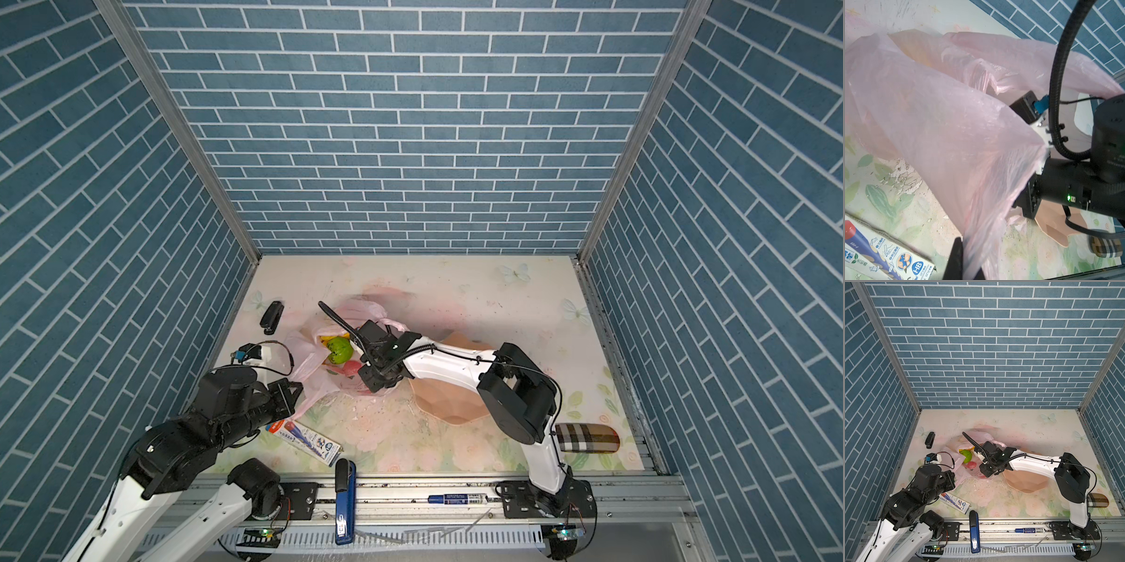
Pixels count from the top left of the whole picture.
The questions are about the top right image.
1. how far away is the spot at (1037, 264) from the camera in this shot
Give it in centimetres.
approx. 38.3 centimetres
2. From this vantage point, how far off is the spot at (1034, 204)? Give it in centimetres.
approx. 21.4 centimetres
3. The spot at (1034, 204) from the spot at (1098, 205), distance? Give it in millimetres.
approx. 65 millimetres
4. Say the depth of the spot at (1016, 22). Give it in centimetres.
approx. 62.1 centimetres
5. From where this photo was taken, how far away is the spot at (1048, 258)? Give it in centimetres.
approx. 41.2 centimetres
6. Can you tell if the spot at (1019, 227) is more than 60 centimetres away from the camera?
no
